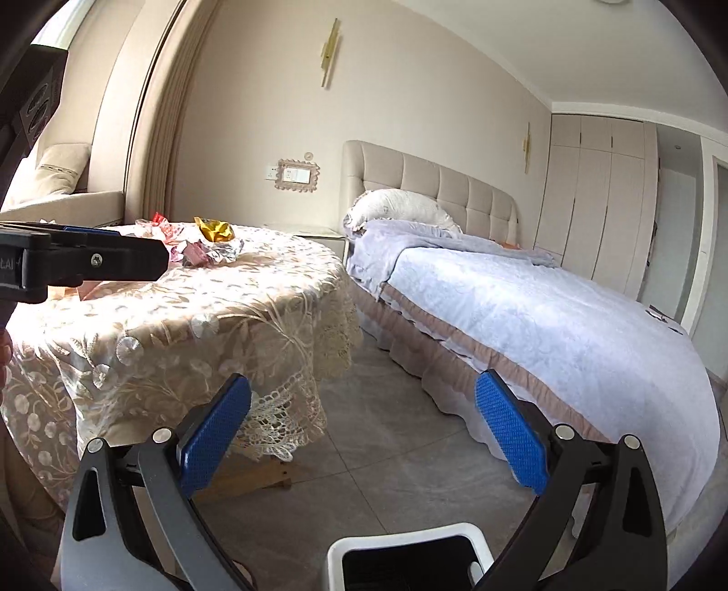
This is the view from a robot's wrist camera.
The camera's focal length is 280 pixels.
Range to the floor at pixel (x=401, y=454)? 71.6 cm.
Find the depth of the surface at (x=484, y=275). 85.9 cm.
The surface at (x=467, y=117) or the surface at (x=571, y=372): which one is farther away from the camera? The surface at (x=467, y=117).
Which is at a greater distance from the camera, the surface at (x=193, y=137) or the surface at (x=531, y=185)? The surface at (x=531, y=185).
